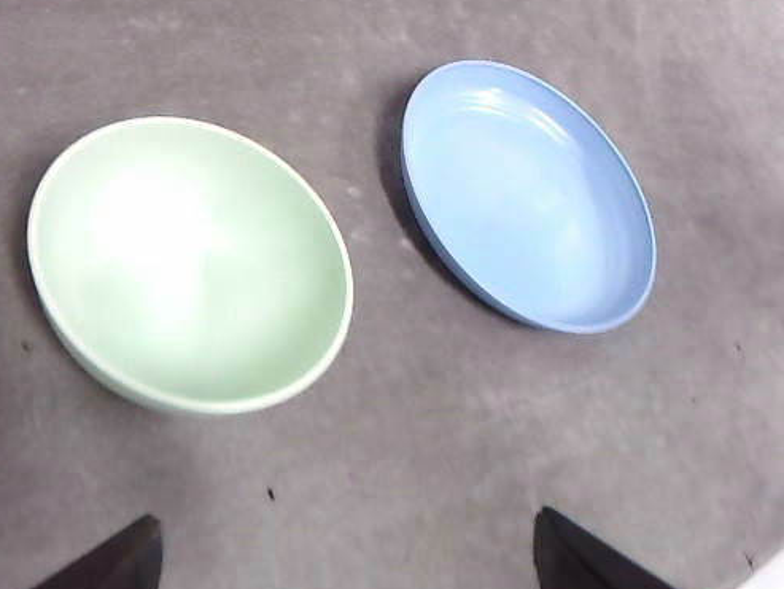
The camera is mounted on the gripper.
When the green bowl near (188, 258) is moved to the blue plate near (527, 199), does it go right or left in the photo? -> Right
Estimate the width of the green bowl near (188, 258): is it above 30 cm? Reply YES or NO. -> NO
